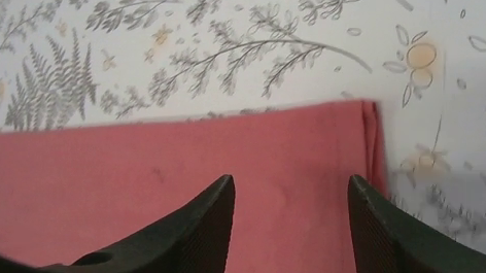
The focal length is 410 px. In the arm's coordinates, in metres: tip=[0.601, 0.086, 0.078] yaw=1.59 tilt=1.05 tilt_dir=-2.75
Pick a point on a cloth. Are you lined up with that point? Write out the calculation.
Cloth: at (51, 196)
Going straight down, the gripper lands at: (352, 177)
Offset right in the image: about -0.281 m
Offset up in the image: about -0.024 m
Image right, in the arm's axes = (cos(yaw), sin(yaw)) = (cos(1.59), sin(1.59)) = (-0.019, 1.000)
Image up, in the arm's axes = (-sin(yaw), cos(yaw)) = (-1.000, -0.019)
Move = offset right * image right + offset up * image up = -0.281 * (-0.019, 1.000) + (-0.024) * (-1.000, -0.019) = (0.029, -0.281) m
Target = tip + move = (0.601, 0.086) + (0.029, -0.281) = (0.630, -0.195) m
Length of the move = sqrt(0.029^2 + (-0.281)^2) = 0.282 m
Lined up (within 0.02 m)? 0.282 >= 0.02, so no
